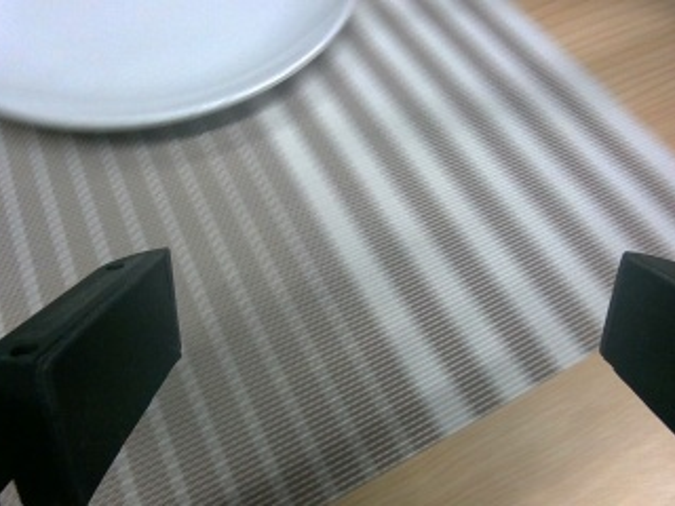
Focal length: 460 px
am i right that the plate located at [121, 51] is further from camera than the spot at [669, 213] yes
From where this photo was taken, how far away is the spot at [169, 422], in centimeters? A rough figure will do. Close to 14 centimeters.
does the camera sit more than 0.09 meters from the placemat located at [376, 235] yes
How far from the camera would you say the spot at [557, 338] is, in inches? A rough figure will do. 6 inches, roughly.
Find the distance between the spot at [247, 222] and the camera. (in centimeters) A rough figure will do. It's roughly 17 centimeters from the lens.
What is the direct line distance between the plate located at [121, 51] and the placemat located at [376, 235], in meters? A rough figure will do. The distance is about 0.15 meters.
